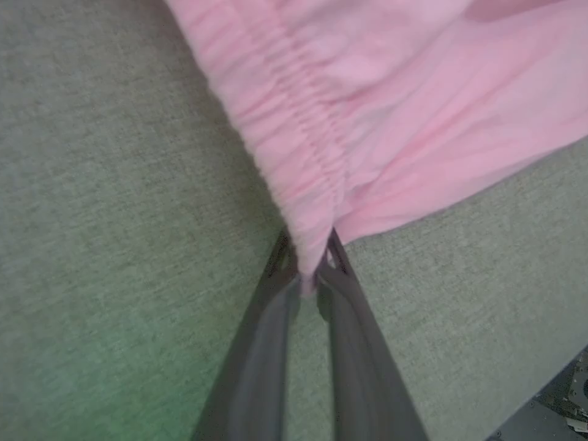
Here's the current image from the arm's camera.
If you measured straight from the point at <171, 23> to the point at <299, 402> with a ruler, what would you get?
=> 12.7 cm
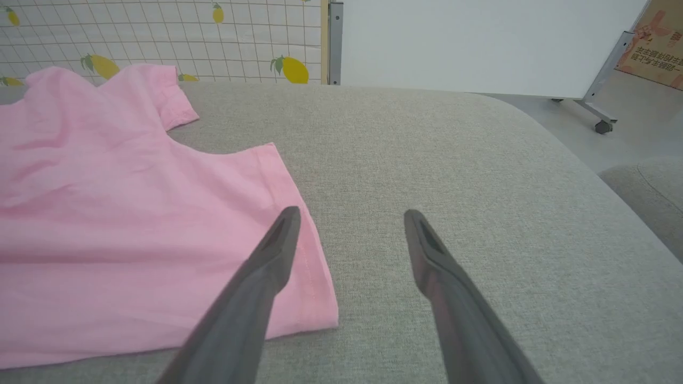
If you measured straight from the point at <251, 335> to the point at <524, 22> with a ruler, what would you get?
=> 126.1 cm
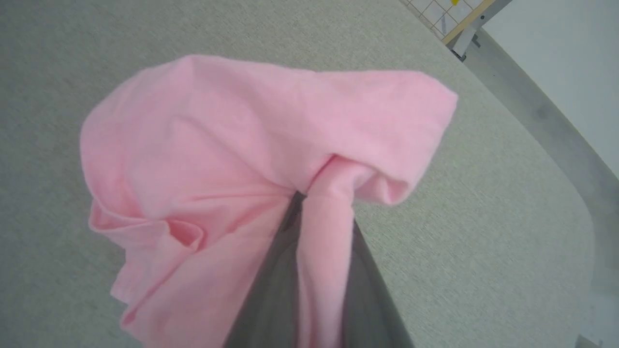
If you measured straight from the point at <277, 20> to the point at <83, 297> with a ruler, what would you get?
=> 25.1 cm
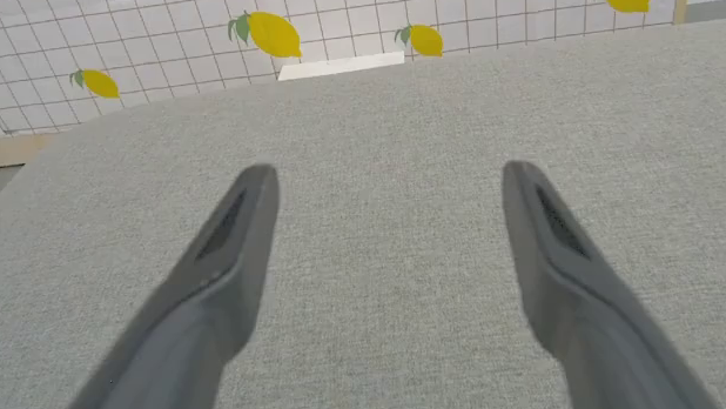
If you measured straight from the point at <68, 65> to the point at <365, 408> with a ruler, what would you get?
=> 99.3 cm
